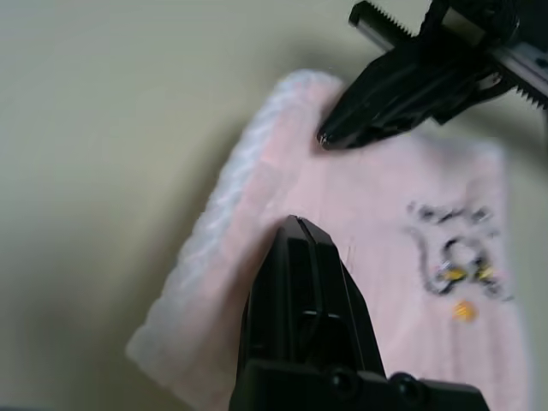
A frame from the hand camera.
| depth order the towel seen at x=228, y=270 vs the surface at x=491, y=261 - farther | the surface at x=491, y=261 |
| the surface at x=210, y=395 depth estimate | 107 mm |
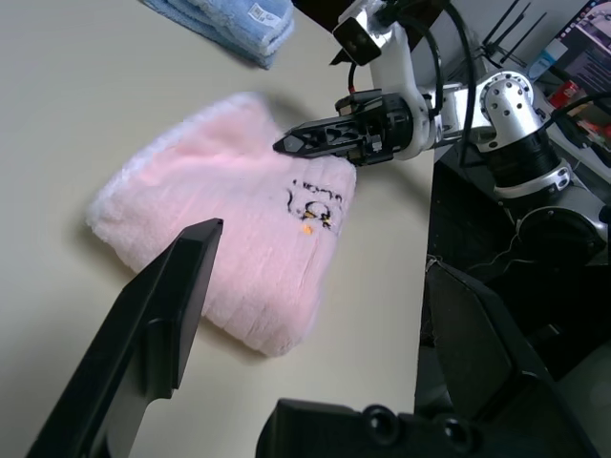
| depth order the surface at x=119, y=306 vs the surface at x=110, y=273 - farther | the surface at x=110, y=273 |
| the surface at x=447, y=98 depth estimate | 333 mm |
